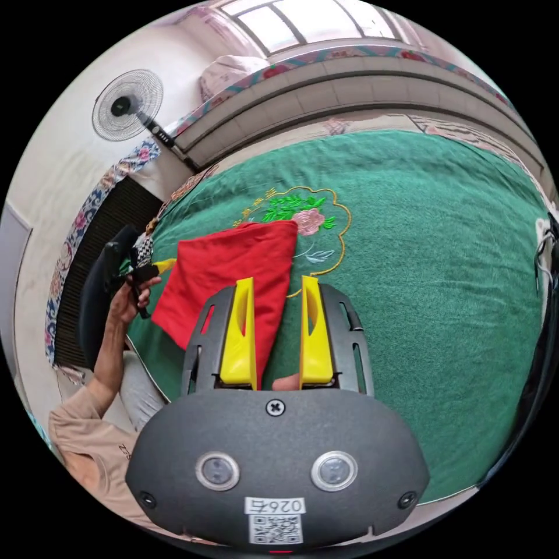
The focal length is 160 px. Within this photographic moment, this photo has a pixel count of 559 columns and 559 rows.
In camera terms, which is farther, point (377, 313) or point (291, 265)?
point (291, 265)

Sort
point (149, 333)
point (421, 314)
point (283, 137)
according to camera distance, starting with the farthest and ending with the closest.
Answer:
point (283, 137), point (149, 333), point (421, 314)

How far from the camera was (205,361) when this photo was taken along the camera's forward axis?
0.064 metres

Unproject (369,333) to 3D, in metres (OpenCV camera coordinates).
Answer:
(0.126, 0.072, 0.210)

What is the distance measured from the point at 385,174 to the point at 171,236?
91.7 centimetres

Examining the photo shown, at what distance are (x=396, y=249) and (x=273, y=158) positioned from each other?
0.513 metres

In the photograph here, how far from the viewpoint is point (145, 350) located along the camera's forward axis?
1.500 feet

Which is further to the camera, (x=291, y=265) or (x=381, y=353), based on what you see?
(x=291, y=265)

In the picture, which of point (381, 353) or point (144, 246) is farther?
point (144, 246)

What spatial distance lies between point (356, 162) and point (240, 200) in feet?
1.267

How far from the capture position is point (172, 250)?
628 millimetres

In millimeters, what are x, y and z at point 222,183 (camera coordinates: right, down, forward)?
(-261, -434, 611)

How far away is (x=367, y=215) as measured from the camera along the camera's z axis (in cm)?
27.3

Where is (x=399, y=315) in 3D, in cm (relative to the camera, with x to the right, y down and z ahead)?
(16.7, 4.7, 19.7)

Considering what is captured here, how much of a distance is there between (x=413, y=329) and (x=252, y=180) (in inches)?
23.81

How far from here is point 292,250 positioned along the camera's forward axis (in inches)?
11.96

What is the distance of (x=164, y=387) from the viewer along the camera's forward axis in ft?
1.137

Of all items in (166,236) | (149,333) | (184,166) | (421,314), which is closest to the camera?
(421,314)

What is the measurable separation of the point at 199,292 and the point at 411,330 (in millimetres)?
411

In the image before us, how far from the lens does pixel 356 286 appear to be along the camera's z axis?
0.244 meters

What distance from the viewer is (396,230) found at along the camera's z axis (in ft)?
0.777

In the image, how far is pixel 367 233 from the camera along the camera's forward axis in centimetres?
26.2

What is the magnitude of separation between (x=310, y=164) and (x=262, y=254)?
0.331m
